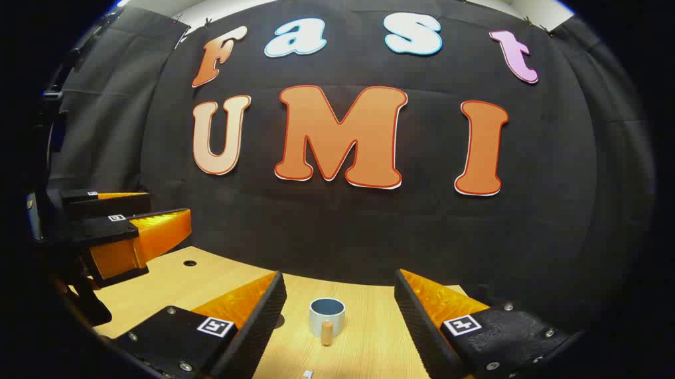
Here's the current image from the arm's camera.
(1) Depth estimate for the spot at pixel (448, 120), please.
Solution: Roughly 0.495 m.
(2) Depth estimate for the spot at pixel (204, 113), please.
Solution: Roughly 0.629 m.
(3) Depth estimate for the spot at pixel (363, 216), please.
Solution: Roughly 0.589 m.
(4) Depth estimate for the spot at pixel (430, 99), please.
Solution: Roughly 0.495 m.
